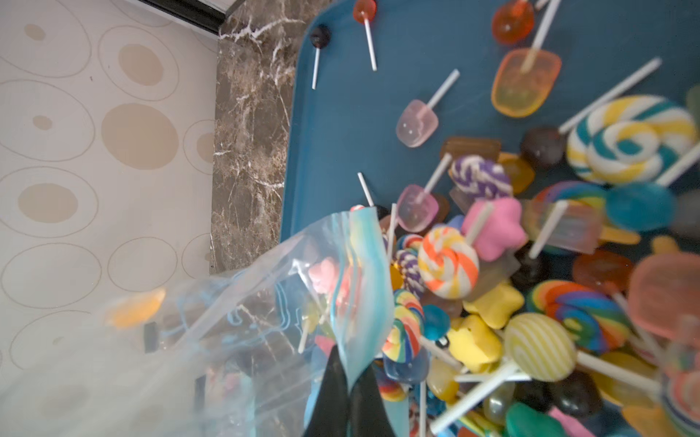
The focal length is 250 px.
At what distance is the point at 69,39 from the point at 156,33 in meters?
0.113

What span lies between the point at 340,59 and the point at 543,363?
20.3 cm

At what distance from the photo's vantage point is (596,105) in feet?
0.273

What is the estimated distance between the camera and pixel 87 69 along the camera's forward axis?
0.373m

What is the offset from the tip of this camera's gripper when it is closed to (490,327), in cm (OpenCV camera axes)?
(5.8, -0.8, 0.6)

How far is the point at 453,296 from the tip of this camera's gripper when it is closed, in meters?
0.046

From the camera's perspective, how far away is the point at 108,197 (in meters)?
0.419

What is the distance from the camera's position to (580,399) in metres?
0.079

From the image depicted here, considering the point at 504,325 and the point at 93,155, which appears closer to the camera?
the point at 504,325

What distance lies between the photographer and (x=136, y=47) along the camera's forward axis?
403mm

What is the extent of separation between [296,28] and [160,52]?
1.135ft

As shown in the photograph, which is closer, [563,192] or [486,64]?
[563,192]

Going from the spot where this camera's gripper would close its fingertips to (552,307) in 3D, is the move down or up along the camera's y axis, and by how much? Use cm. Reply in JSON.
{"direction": "up", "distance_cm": 2.1}

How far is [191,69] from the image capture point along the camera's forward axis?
459mm

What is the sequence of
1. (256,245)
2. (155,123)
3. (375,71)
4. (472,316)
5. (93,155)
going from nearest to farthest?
1. (472,316)
2. (375,71)
3. (256,245)
4. (93,155)
5. (155,123)

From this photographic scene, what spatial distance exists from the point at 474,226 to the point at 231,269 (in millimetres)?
389

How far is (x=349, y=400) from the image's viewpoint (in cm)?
7.0

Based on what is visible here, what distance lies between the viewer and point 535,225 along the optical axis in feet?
0.291

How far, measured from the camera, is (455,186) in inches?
4.41

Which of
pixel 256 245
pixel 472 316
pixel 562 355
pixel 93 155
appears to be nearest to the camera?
pixel 562 355

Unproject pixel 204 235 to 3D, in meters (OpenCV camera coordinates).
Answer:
(-0.315, 0.038, 0.535)

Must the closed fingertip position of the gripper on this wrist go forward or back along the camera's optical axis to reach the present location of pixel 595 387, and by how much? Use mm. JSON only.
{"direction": "back", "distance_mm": 17}

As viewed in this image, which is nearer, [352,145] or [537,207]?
[537,207]

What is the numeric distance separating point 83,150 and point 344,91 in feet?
1.526

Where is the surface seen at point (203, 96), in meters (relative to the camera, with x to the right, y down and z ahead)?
(-0.284, -0.221, 0.481)

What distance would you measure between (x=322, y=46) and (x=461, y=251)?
0.614 ft

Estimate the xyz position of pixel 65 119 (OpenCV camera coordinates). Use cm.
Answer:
(-42.7, -13.7, 36.8)
